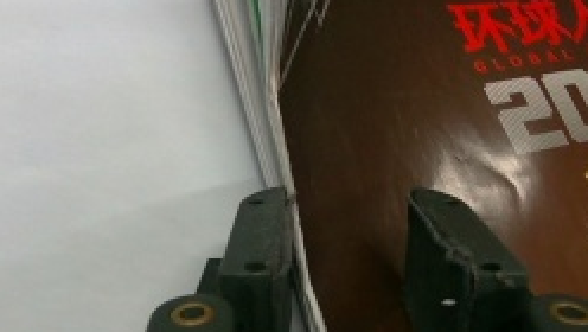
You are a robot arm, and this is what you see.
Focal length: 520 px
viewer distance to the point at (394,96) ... 11.8 centimeters
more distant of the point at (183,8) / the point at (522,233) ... the point at (183,8)
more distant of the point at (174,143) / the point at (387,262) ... the point at (174,143)
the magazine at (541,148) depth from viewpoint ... 12.6 centimeters
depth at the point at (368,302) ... 9.3 centimeters
